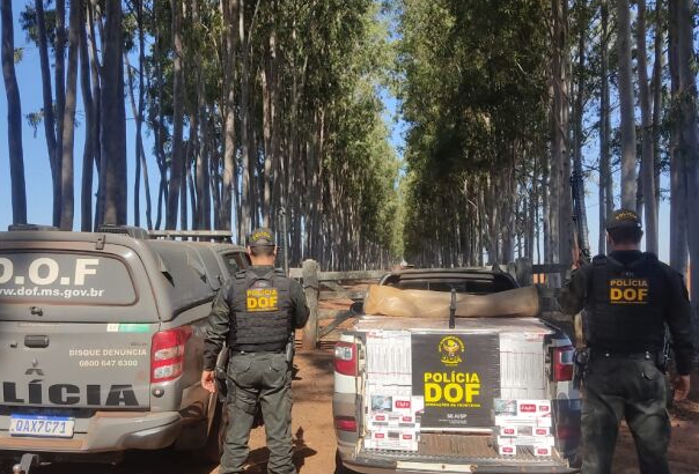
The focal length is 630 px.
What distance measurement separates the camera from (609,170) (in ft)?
55.3

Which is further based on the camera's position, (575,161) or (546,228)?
(546,228)

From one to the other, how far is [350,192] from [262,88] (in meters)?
27.0

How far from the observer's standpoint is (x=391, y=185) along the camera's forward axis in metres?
65.8

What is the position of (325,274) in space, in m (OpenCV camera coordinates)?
(-0.54, 0.85, 14.16)

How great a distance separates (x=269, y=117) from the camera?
24.7m

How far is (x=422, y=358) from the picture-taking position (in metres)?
4.40

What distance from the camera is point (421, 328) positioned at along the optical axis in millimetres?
4421

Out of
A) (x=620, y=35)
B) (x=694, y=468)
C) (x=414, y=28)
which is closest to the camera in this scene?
(x=694, y=468)

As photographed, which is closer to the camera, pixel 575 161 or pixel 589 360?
pixel 589 360

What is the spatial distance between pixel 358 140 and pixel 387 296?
110ft

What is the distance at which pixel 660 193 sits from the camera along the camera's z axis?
67.8 ft

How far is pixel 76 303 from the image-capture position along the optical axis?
4.57 metres

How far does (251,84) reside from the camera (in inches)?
1020

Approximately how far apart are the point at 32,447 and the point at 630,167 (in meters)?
10.2

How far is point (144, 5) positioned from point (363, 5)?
8.51m

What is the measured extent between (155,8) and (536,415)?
69.3ft

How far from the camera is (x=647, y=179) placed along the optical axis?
42.4 feet

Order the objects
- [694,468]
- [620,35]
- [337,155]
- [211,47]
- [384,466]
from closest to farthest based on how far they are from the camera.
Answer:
[384,466]
[694,468]
[620,35]
[211,47]
[337,155]

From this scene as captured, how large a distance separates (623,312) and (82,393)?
3800 mm

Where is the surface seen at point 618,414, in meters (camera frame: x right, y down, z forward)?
(1.78, 1.17, 4.17)

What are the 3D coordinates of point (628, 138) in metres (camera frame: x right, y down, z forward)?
(4.86, -1.72, 11.05)

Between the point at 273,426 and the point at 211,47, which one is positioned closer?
the point at 273,426
